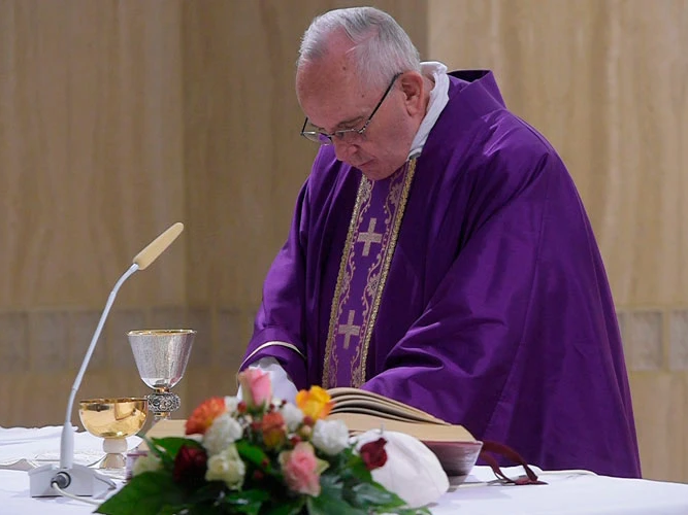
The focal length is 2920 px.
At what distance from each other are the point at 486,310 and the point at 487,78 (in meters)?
1.46

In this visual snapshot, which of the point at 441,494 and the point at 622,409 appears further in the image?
the point at 622,409

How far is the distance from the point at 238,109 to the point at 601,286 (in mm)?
6923

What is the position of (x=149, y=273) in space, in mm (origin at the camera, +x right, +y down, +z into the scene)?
(-967, 79, 14491)

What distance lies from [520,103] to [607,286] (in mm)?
4690

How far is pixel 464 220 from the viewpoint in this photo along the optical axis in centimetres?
754

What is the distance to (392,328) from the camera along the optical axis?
770 cm

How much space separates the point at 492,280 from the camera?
23.2ft

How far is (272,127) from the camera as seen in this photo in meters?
14.2

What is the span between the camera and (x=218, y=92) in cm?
1459

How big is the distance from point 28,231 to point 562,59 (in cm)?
288

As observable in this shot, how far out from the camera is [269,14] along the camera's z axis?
46.4 feet

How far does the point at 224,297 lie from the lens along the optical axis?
1457 cm

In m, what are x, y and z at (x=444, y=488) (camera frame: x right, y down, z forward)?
(0.16, 0.37, 4.62)

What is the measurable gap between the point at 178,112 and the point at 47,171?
1.01 metres

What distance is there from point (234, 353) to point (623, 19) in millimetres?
3048

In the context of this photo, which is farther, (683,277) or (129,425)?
(683,277)

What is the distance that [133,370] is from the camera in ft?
47.0

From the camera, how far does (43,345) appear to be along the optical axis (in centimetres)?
1398

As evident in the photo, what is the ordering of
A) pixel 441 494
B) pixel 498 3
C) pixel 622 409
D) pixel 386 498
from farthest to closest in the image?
pixel 498 3 > pixel 622 409 > pixel 441 494 > pixel 386 498

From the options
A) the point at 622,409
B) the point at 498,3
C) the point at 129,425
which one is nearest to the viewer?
the point at 129,425

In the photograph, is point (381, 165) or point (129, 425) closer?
point (129, 425)

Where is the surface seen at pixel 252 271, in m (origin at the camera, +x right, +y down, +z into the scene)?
(-0.45, 0.07, 14.38)
